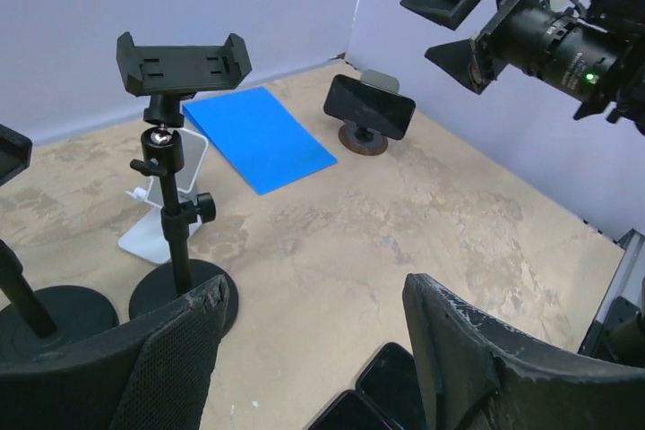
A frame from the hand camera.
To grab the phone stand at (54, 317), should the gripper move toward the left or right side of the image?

left

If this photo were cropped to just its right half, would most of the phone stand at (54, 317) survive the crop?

no

